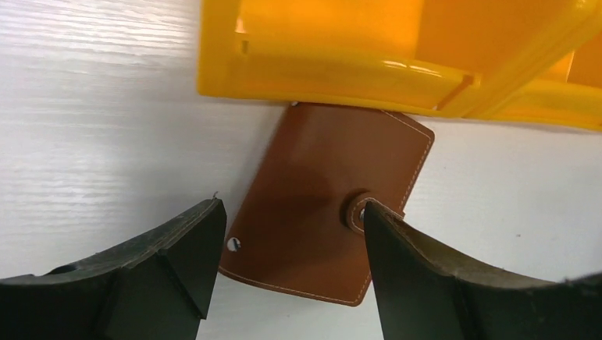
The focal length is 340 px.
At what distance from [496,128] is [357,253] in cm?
12.1

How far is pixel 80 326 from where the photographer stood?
0.057 metres

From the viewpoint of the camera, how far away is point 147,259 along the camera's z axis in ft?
0.268

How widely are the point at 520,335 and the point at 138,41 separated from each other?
5.88 inches

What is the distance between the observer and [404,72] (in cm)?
12.4

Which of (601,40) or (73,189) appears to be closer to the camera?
(73,189)

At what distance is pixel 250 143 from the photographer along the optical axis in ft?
0.524

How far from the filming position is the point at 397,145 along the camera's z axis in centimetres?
16.9

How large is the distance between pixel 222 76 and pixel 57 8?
69 mm

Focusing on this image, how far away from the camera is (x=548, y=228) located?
0.251 metres

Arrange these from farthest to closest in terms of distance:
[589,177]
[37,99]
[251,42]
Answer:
[589,177]
[37,99]
[251,42]

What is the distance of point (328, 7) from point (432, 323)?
0.138 meters

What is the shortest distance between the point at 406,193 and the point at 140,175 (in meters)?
0.129

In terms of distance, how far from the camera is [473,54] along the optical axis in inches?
5.49

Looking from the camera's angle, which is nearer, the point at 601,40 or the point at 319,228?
the point at 319,228

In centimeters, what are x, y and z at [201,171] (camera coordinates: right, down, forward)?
(-4.5, 0.1, 15.5)

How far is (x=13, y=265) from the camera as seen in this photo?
0.453 ft

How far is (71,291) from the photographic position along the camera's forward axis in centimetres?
5.4

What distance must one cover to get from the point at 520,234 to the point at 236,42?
0.791 ft

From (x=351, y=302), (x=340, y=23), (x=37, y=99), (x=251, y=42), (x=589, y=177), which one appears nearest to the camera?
(x=251, y=42)

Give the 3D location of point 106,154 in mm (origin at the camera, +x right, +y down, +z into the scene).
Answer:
(-81, -6, 140)

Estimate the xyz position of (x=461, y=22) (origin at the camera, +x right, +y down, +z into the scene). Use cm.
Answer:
(7.0, -6.4, 14.6)

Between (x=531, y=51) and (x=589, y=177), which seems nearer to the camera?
(x=531, y=51)
